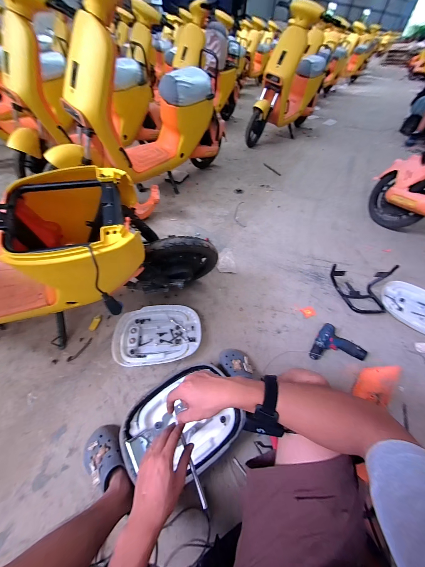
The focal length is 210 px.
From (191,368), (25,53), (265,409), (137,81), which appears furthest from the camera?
(137,81)

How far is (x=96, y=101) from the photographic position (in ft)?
3.32

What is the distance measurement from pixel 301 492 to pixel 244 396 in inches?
6.89

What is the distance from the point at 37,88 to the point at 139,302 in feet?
4.71

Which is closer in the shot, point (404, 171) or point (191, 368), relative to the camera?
point (191, 368)

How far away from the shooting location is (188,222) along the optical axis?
4.679 feet

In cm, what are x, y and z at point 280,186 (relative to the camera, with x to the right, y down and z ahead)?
(55.9, -79.4, 172.0)

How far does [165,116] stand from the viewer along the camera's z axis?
4.726 ft

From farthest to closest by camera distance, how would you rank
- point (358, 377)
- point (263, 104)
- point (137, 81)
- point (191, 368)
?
point (263, 104)
point (137, 81)
point (358, 377)
point (191, 368)

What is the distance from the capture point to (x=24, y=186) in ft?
1.76

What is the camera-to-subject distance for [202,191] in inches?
67.02

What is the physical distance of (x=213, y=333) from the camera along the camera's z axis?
93.2cm

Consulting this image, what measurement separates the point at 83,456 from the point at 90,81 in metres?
1.50

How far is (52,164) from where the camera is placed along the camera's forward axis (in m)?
1.13

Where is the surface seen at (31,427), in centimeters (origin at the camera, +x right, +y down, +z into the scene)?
(-58.7, 46.8, 67.9)

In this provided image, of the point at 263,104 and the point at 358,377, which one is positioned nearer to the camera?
the point at 358,377

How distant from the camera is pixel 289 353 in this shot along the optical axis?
885 mm

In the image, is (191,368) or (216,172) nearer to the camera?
(191,368)

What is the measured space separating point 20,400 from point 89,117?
127.5 centimetres

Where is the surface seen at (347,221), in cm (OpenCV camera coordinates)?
(95.7, -44.0, 148.1)

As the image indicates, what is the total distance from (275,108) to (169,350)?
252.6 cm

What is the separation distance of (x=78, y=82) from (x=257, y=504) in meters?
1.64

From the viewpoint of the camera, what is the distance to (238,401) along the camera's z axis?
0.35 metres
